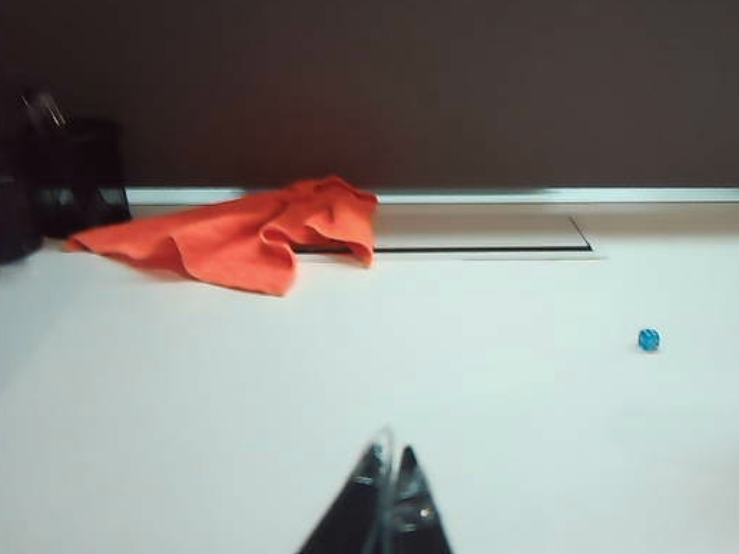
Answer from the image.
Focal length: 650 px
Must the end effector translate rightward to align with the blue die?
yep

Would the gripper still be short of the blue die after advancing 60cm in the direction it points?
nope

